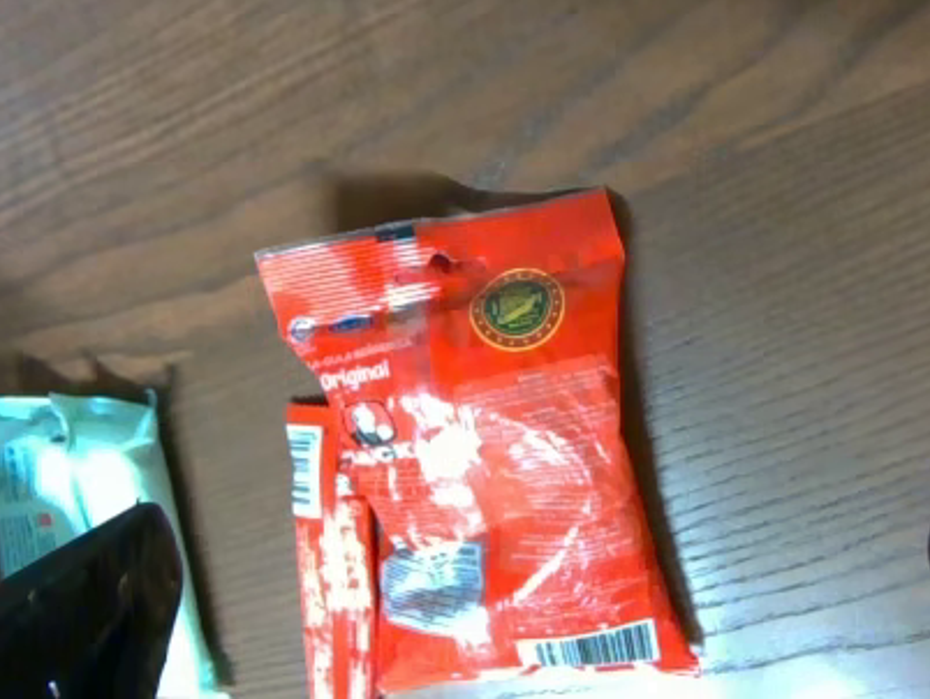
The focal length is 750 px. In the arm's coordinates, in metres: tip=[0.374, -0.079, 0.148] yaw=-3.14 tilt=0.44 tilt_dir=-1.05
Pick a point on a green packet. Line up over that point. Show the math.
Green packet: at (75, 459)
Spot straight below the gripper: (645, 362)
Error right in the image ≈ -0.206 m
Error up in the image ≈ -0.042 m
Image right, in the arm's axes = (cos(yaw), sin(yaw)) = (cos(-3.14), sin(-3.14)) = (-1.000, -0.002)
Image up, in the arm's axes = (-sin(yaw), cos(yaw)) = (0.002, -1.000)
Move = error right × image right + error up × image up = -0.206 × (-1.000, -0.002) + (-0.042) × (0.002, -1.000) = (0.206, 0.042) m
Target = tip + move = (0.374, -0.079) + (0.206, 0.042) = (0.580, -0.037) m
Length of the move = √(0.206² + 0.042²) = 0.210 m
Lined up to begin with (within 0.02 m)? 0.210 ≥ 0.02, so no
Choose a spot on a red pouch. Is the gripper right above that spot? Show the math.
Red pouch: at (334, 514)
Spot straight below the gripper: (645, 362)
Error right in the image ≈ -0.110 m
Error up in the image ≈ -0.059 m
Image right, in the arm's axes = (cos(yaw), sin(yaw)) = (cos(-3.14), sin(-3.14)) = (-1.000, -0.002)
Image up, in the arm's axes = (-sin(yaw), cos(yaw)) = (0.002, -1.000)
Move = error right × image right + error up × image up = -0.110 × (-1.000, -0.002) + (-0.059) × (0.002, -1.000) = (0.110, 0.059) m
Target = tip + move = (0.374, -0.079) + (0.110, 0.059) = (0.484, -0.020) m
Length of the move = √(0.110² + 0.059²) = 0.125 m
Lined up (within 0.02 m)? 0.125 ≥ 0.02, so no
